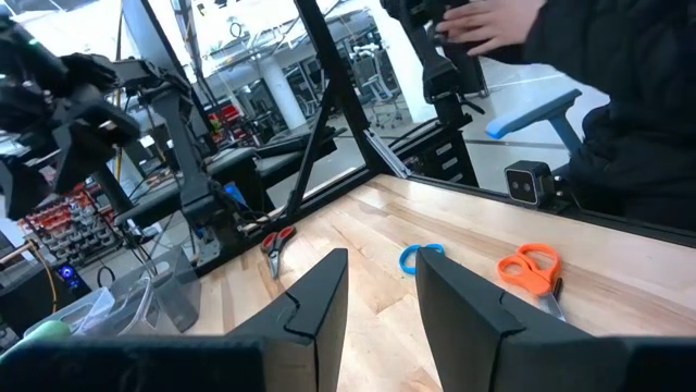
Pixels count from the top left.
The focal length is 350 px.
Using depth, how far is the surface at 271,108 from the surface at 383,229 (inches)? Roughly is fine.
Around 153 in.
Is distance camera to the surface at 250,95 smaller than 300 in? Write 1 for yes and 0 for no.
1
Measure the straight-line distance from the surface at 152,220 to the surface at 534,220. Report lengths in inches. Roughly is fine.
Around 39 in.
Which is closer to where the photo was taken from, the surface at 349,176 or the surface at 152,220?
The surface at 349,176.
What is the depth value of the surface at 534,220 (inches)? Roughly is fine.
Around 16 in.
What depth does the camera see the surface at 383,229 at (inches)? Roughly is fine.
Around 21 in.
